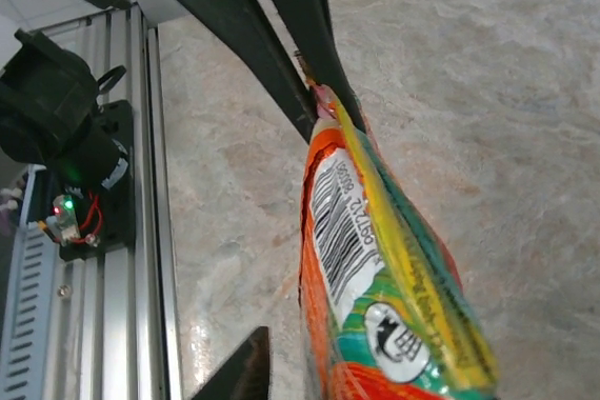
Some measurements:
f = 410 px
Would `dist(the packet at [376, 291]) < dist(the metal rail at [87, 291])` evaluate to true, with dist measured from the camera? yes
Sorting items by how far they are from the camera, closest first, does the packet at [376, 291] come after the metal rail at [87, 291]? no
To line the metal rail at [87, 291] up vertically with the packet at [376, 291] in the picture, must the metal rail at [87, 291] slide to the right? yes
To bring the metal rail at [87, 291] to the middle of the view, should the viewport pan left or right? left
